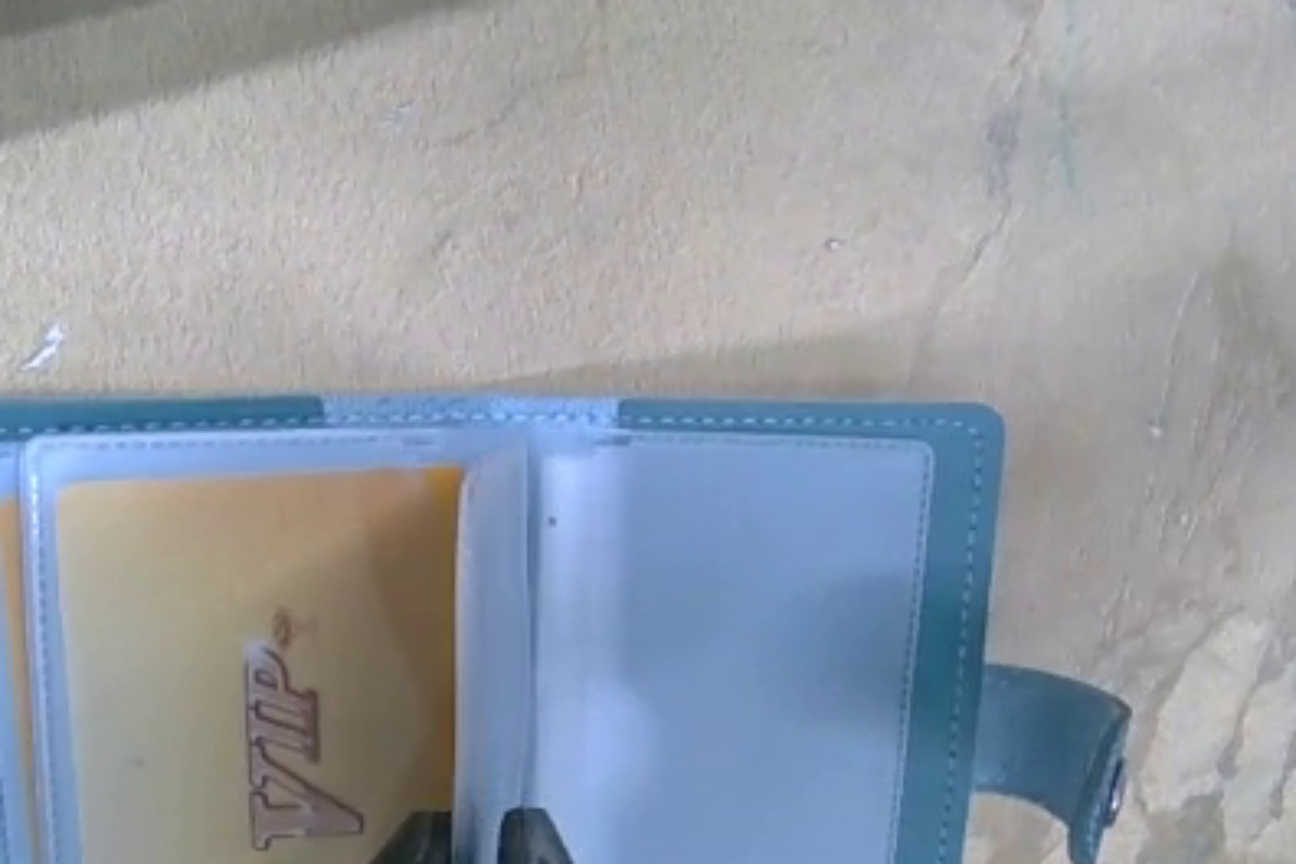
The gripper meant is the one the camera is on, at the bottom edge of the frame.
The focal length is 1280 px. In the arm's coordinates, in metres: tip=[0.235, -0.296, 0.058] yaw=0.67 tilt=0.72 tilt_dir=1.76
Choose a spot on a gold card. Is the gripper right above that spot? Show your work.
Gold card: at (256, 620)
Spot straight below the gripper: (402, 761)
Gap right in the picture ≈ -0.019 m
Gap up in the picture ≈ 0.021 m
Picture right, in the arm's axes = (cos(yaw), sin(yaw)) = (cos(0.67), sin(0.67)) = (0.784, 0.621)
Picture up, in the arm's axes = (-sin(yaw), cos(yaw)) = (-0.621, 0.784)
Move = gap right · picture right + gap up · picture up = -0.019 · (0.784, 0.621) + 0.021 · (-0.621, 0.784) = (-0.028, 0.005) m
Goal = tip + move = (0.235, -0.296) + (-0.028, 0.005) = (0.207, -0.291) m
Length of the move = √((-0.028)² + 0.005²) = 0.028 m
Lined up (within 0.02 m)? 0.028 ≥ 0.02, so no
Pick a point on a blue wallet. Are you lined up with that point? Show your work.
Blue wallet: at (721, 603)
Spot straight below the gripper: (402, 761)
Gap right in the picture ≈ 0.048 m
Gap up in the picture ≈ 0.019 m
Picture right, in the arm's axes = (cos(yaw), sin(yaw)) = (cos(0.67), sin(0.67)) = (0.784, 0.621)
Picture up, in the arm's axes = (-sin(yaw), cos(yaw)) = (-0.621, 0.784)
Move = gap right · picture right + gap up · picture up = 0.048 · (0.784, 0.621) + 0.019 · (-0.621, 0.784) = (0.026, 0.045) m
Goal = tip + move = (0.235, -0.296) + (0.026, 0.045) = (0.261, -0.251) m
Length of the move = √(0.026² + 0.045²) = 0.052 m
Lined up (within 0.02 m)? 0.052 ≥ 0.02, so no
